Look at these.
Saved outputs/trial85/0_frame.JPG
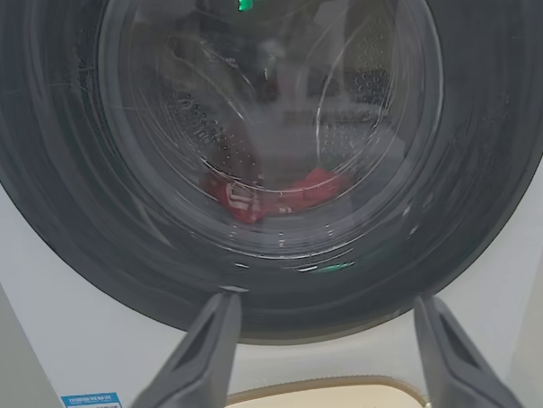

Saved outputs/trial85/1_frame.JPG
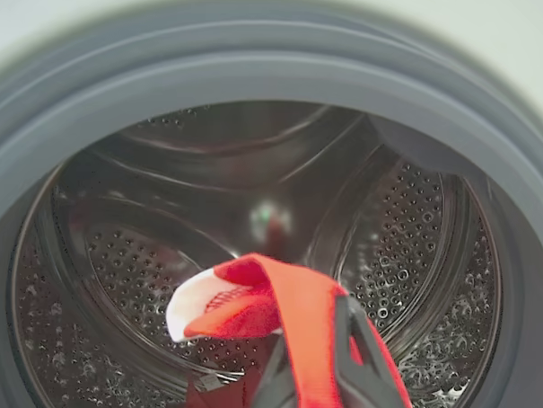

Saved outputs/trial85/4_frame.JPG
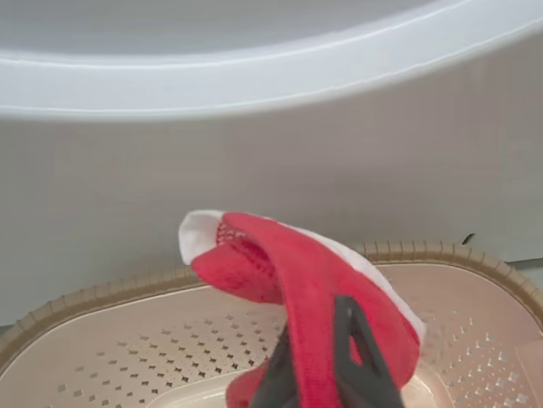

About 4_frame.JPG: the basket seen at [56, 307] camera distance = 0.224 m
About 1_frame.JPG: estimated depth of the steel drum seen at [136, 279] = 0.568 m
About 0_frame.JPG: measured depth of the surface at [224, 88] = 0.447 m
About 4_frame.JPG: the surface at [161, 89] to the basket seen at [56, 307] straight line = 0.126 m
